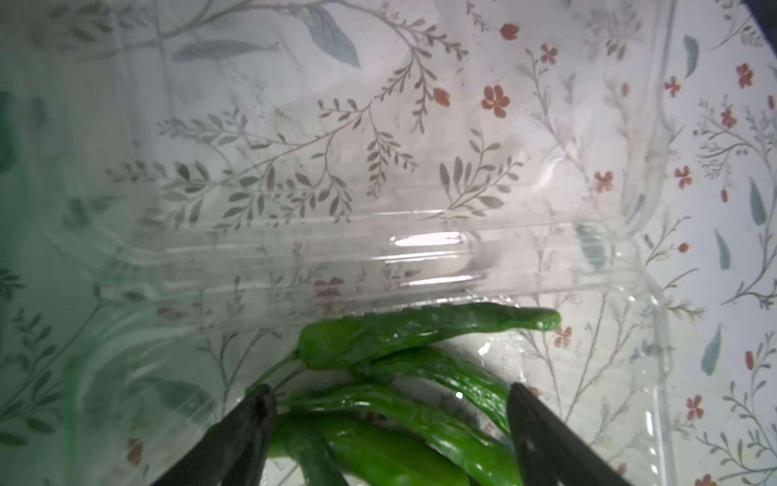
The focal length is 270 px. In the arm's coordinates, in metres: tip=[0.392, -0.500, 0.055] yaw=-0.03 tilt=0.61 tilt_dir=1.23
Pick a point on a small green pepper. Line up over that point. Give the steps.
Small green pepper: at (422, 361)
Going straight down, the gripper lands at: (375, 370)
Gap right in the image ≈ 0.021 m
Gap up in the image ≈ 0.003 m
Image right, in the arm's axes = (cos(yaw), sin(yaw)) = (cos(-0.03), sin(-0.03)) = (1.000, -0.030)
Image up, in the arm's axes = (-sin(yaw), cos(yaw)) = (0.030, 1.000)
Move = gap right × image right + gap up × image up = 0.021 × (1.000, -0.030) + 0.003 × (0.030, 1.000) = (0.021, 0.002) m
New position = tip + move = (0.392, -0.500) + (0.021, 0.002) = (0.413, -0.498) m
Length of the move = √(0.021² + 0.002²) = 0.021 m
Lined up to begin with (within 0.02 m)? 0.021 ≥ 0.02, so no
